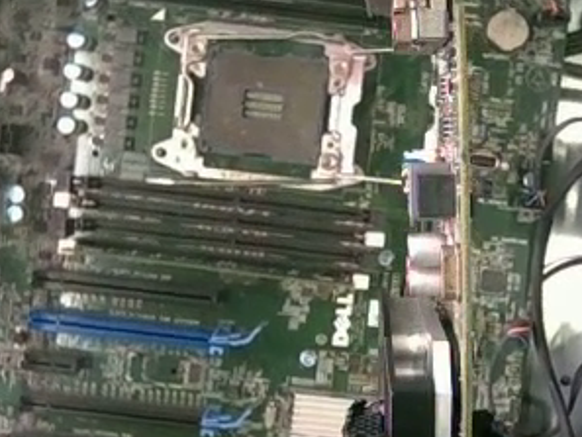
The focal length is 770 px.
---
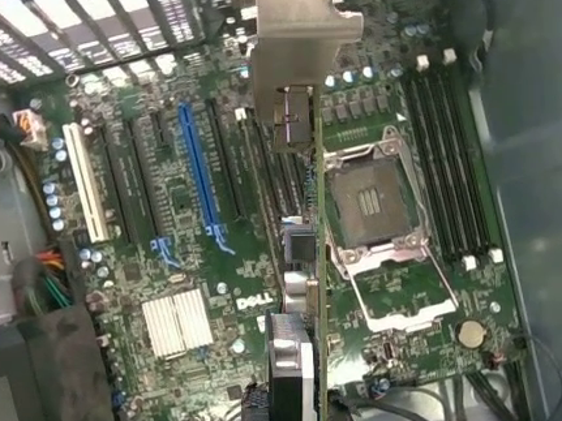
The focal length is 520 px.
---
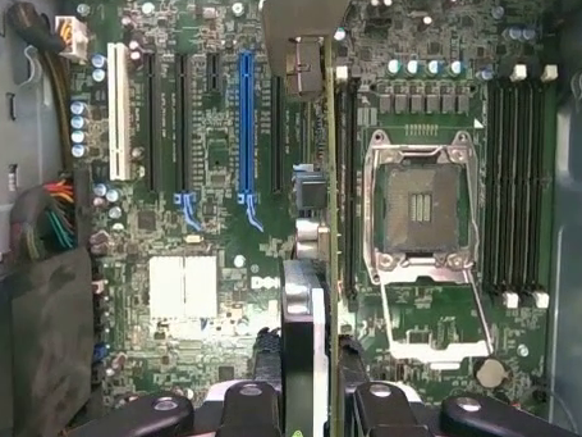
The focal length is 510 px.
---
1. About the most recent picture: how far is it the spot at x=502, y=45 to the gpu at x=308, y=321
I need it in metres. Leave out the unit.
0.276
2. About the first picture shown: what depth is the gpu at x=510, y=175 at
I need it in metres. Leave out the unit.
0.369
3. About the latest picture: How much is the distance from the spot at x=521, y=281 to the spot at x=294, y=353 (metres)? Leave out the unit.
0.262
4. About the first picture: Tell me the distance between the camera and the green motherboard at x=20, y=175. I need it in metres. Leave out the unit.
0.396
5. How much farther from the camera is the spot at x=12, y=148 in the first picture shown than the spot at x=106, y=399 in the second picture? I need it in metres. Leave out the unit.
0.055
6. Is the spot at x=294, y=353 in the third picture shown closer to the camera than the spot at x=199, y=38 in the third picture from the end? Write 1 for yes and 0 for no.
1
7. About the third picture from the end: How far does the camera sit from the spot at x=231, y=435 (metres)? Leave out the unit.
0.390
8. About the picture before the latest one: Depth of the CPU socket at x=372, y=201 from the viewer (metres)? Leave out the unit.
0.383
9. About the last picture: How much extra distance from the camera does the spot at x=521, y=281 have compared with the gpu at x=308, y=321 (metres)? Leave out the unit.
0.211
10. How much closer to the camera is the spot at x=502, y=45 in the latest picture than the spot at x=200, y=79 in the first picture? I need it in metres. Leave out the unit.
0.053
